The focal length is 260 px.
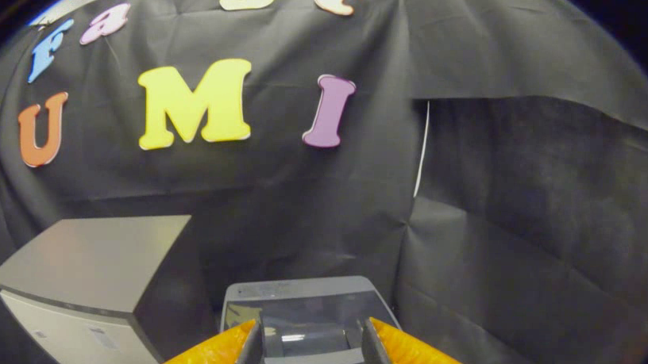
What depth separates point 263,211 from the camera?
34.34 inches

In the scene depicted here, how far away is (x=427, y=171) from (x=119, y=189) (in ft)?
3.51

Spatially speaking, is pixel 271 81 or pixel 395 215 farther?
pixel 395 215

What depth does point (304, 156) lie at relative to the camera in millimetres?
857

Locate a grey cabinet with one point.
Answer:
[96, 285]

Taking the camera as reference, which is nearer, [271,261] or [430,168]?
[430,168]

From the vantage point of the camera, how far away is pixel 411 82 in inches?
30.21

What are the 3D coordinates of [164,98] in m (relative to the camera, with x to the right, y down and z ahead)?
(-0.488, -0.330, 0.651)

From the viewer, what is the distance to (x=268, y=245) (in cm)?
91.2

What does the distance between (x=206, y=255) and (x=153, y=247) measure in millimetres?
566

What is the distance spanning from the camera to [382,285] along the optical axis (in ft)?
3.03

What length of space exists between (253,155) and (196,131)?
0.688 feet

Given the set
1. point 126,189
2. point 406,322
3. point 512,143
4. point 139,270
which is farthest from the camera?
point 406,322

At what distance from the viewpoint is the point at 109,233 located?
13.67 inches

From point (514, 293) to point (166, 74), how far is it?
49.20 inches

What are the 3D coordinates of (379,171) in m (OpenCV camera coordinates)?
(0.192, -0.045, 0.886)

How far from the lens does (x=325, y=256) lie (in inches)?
38.50

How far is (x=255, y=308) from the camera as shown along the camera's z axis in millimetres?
454
